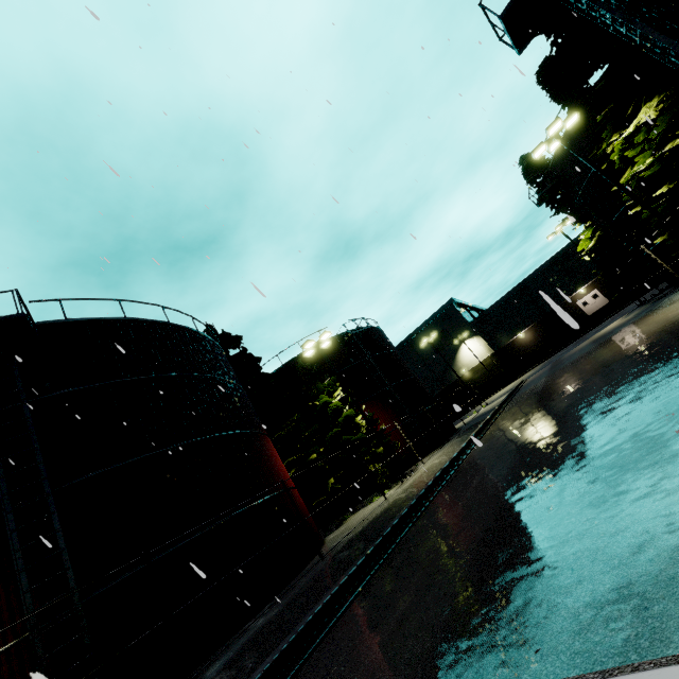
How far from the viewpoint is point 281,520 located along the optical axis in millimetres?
13828

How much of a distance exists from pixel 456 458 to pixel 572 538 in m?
10.9

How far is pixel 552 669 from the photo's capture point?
2.42 metres

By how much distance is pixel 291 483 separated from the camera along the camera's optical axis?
1728 cm

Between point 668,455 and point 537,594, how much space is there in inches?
96.7

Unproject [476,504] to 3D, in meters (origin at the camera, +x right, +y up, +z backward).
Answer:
(2.89, -3.47, -7.14)

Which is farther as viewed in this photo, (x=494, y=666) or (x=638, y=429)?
(x=638, y=429)

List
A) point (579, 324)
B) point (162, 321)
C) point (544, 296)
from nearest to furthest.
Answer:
point (544, 296), point (162, 321), point (579, 324)

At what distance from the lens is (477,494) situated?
7754 millimetres

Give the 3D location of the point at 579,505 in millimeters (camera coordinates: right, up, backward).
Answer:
(3075, -2124, -4344)

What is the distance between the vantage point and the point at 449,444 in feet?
75.9

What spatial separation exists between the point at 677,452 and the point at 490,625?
302 cm

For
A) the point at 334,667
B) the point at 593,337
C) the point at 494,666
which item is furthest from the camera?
the point at 593,337

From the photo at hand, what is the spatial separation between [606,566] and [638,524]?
1.98 feet

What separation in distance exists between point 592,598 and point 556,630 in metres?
0.40

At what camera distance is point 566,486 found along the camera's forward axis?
5145 millimetres

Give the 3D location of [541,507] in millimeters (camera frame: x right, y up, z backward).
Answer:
(2979, -2478, -5004)

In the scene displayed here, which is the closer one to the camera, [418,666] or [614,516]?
[418,666]

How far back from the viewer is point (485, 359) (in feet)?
175

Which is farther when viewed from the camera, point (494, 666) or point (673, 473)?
point (673, 473)

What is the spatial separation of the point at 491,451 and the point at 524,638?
31.2 feet

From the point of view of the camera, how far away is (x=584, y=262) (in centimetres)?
4634

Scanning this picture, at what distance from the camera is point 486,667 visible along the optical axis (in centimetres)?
283
